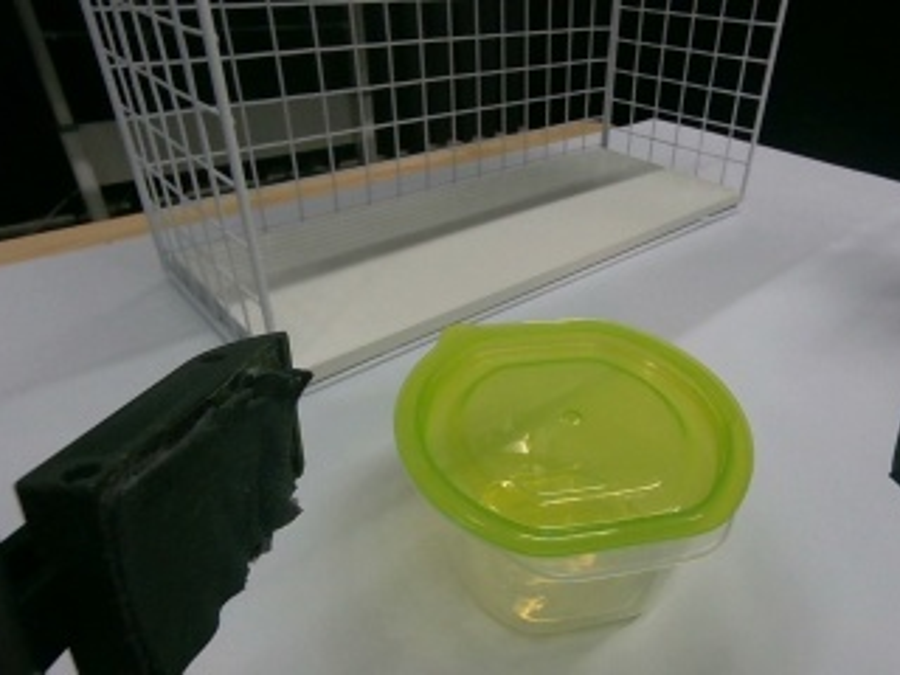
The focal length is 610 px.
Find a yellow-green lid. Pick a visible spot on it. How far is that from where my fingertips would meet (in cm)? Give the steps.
Where the fingertips would meet: pixel (595, 372), depth: about 11.2 cm
Yellow-green lid: pixel (575, 457), depth: about 17.1 cm
Forward = object depth - fingertip depth = 17.1 - 11.2 = 5.9 cm
Right of the fingertips: about 0.0 cm
Down from the fingertips: about 2.7 cm
Distance = sqrt(forward^2 + right^2 + down^2) = sqrt(5.9^2 + 0.0^2 + 2.7^2) = 6.5 cm
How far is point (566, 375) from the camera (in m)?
0.202
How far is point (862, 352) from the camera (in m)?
0.335
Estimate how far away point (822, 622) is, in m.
0.196
